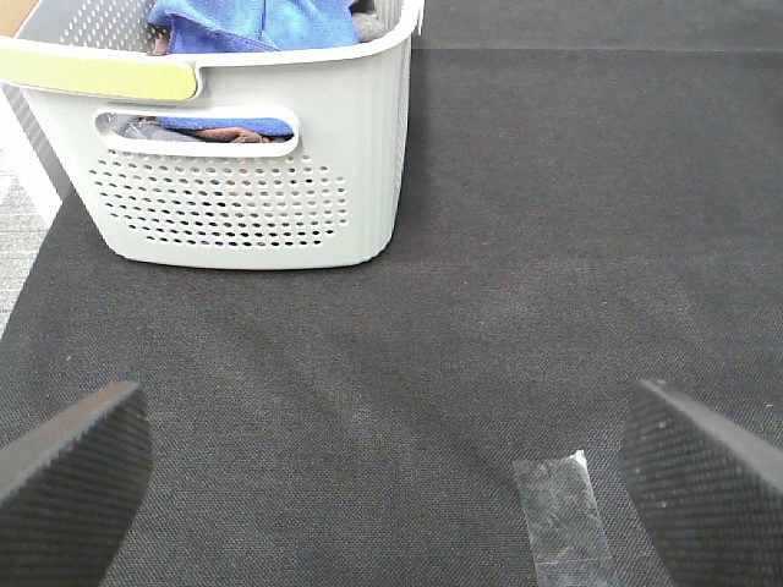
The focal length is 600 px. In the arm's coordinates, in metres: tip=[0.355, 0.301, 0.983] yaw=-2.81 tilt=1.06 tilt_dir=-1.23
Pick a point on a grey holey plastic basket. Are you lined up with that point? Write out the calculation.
Grey holey plastic basket: pixel (246, 202)
Spot straight below the gripper: below the picture
Error right in the picture ≈ -0.096 m
Error up in the picture ≈ 0.240 m
Picture right, in the arm's axes = (cos(yaw), sin(yaw)) = (cos(-2.81), sin(-2.81)) = (-0.946, -0.326)
Picture up, in the arm's axes = (-sin(yaw), cos(yaw)) = (0.326, -0.946)
Move = error right × picture right + error up × picture up = -0.096 × (-0.946, -0.326) + 0.240 × (0.326, -0.946) = (0.169, -0.196) m
New position = tip + move = (0.355, 0.301) + (0.169, -0.196) = (0.524, 0.105) m
Distance to move = √(0.169² + (-0.196)²) = 0.259 m
Lined up (within 0.02 m)? 0.259 ≥ 0.02, so no
